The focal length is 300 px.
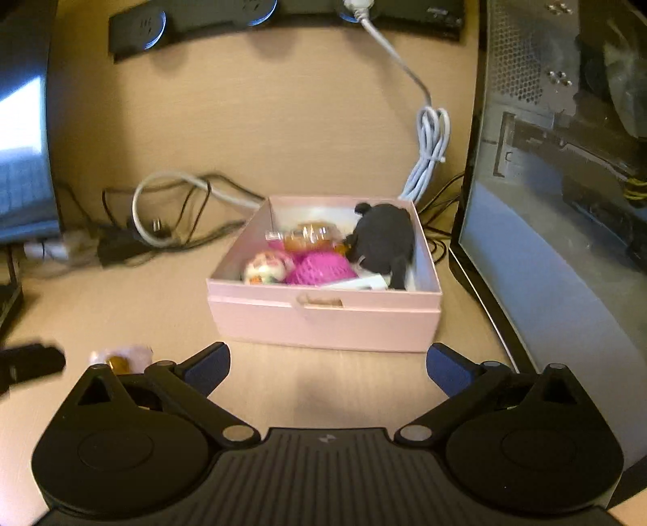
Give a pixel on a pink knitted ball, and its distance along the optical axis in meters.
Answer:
(322, 272), 0.307 meters

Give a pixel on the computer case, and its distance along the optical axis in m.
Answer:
(567,202), 0.218 m

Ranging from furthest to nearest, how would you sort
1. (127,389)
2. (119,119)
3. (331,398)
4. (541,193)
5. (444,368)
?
(119,119) > (541,193) > (331,398) > (444,368) > (127,389)

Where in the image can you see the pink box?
(323, 320)

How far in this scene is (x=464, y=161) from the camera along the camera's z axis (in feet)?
1.236

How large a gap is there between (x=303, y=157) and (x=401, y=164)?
5.33 inches

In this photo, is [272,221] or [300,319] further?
[272,221]

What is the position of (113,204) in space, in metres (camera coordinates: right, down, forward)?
(-0.363, -0.114, 0.413)

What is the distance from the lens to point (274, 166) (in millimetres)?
397

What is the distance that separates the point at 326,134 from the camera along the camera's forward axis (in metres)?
0.372

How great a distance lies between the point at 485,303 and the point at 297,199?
0.263 metres

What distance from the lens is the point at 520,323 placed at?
0.748ft

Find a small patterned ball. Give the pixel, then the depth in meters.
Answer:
(264, 269), 0.298 meters

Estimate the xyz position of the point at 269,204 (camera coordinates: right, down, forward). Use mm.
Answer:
(-76, -89, 393)

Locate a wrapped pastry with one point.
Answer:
(309, 236)

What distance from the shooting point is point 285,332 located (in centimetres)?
25.8

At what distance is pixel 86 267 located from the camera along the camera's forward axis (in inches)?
14.45

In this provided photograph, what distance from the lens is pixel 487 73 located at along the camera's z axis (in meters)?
0.238

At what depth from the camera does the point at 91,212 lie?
417mm

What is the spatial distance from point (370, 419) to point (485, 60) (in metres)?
0.364

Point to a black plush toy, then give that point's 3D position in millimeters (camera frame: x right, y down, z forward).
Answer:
(383, 239), at (62, -35, 328)

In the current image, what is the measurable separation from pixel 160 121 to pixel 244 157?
0.142 m
